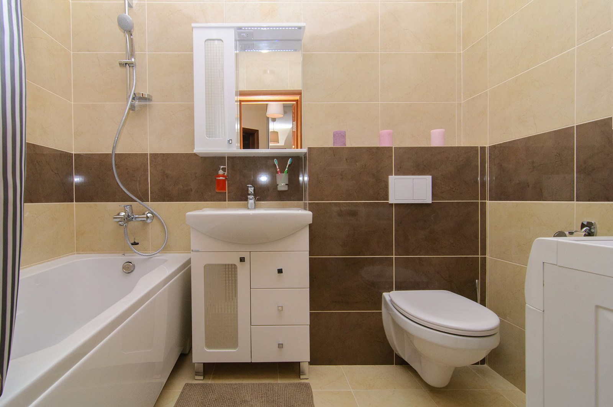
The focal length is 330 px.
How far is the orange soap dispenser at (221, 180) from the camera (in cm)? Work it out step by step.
Endpoints: (221, 165), (221, 192)
Actual size ≈ 15.7 cm
Apparent size = 192 - 165 = 27 px
Depth = focal length · actual size / apparent size = 330 · 15.7 / 27 = 191.9 cm
